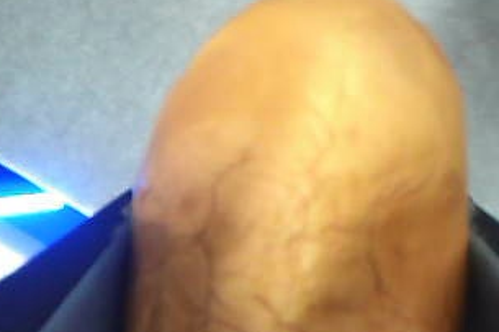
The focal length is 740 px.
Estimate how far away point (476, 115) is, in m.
0.283
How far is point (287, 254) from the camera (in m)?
0.098
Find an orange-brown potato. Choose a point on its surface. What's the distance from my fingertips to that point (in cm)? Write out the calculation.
Where the fingertips would meet: at (301, 208), depth ≈ 13.4 cm
Orange-brown potato: at (301, 200), depth ≈ 9.9 cm
Forward = object depth - fingertip depth = 9.9 - 13.4 = -3.5 cm
Right of the fingertips ≈ 0.0 cm
Down from the fingertips ≈ -0.8 cm
Straight-line distance = sqrt(forward^2 + right^2 + down^2) = sqrt((-3.5)^2 + 0.0^2 + (-0.8)^2) = 3.6 cm
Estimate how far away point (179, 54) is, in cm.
28.9
